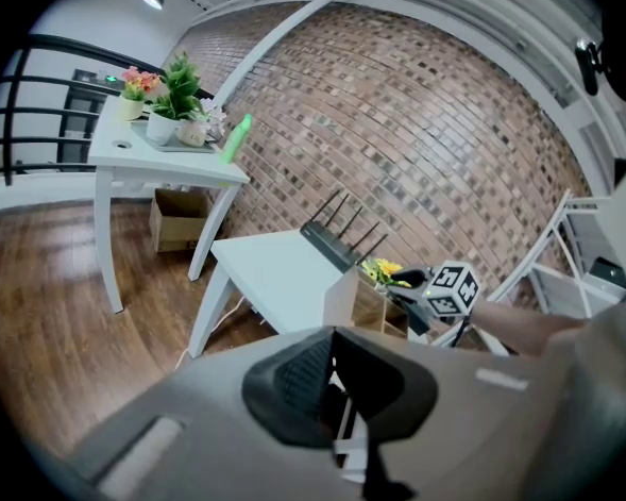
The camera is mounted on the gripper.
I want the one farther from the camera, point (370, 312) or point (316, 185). Point (316, 185)
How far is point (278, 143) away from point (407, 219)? 829 mm
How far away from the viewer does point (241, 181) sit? 641 mm
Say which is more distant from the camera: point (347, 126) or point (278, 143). Point (278, 143)
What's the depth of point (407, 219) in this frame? 669 mm
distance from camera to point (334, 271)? 547 mm
